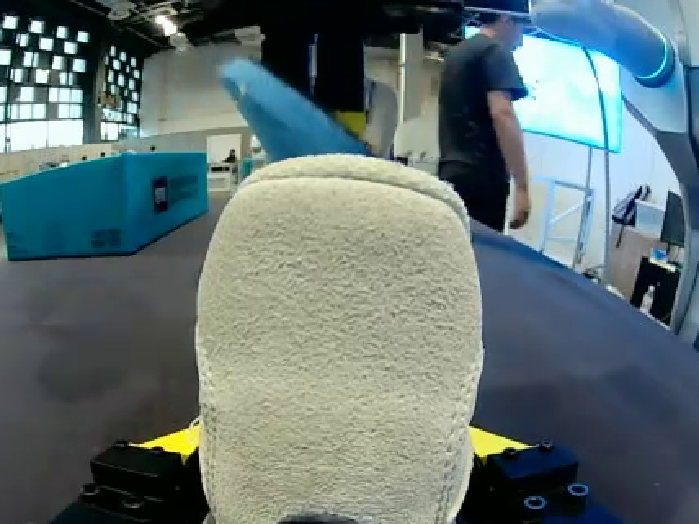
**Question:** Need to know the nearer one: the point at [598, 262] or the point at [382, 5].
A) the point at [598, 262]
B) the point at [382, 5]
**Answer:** B)

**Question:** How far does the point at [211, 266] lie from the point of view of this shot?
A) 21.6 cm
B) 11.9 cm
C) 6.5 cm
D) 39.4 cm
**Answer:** C)

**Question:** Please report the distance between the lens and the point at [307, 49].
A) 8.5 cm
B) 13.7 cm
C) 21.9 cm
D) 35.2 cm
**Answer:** B)

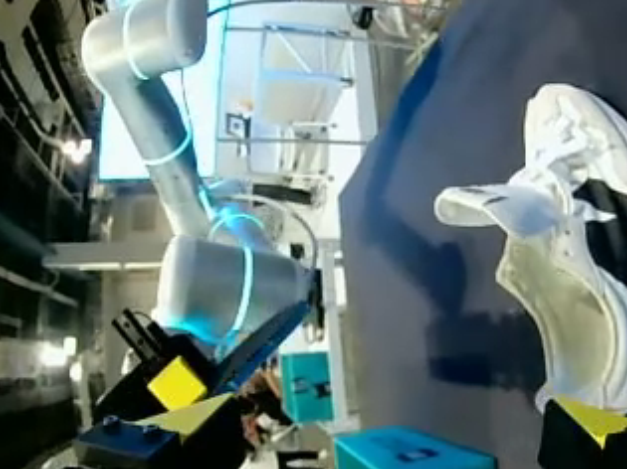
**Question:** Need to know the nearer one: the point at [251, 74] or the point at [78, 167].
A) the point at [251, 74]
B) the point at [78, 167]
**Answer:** A)

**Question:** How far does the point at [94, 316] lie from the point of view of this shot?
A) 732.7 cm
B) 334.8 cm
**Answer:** A)

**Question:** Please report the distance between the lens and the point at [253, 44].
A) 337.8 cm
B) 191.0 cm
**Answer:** A)

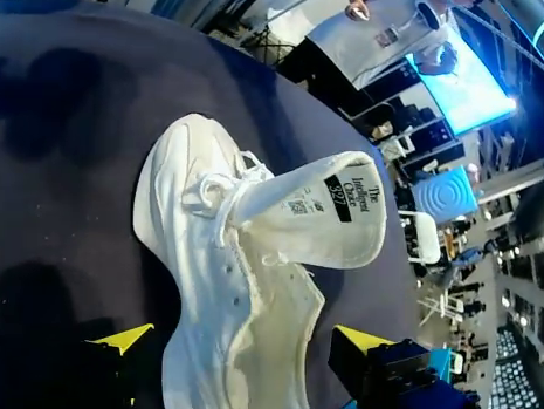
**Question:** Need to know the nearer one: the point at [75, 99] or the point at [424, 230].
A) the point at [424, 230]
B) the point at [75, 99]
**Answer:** B)

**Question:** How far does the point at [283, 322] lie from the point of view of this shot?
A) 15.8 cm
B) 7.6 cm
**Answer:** A)

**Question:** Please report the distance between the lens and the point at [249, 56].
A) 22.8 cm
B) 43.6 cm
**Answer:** B)

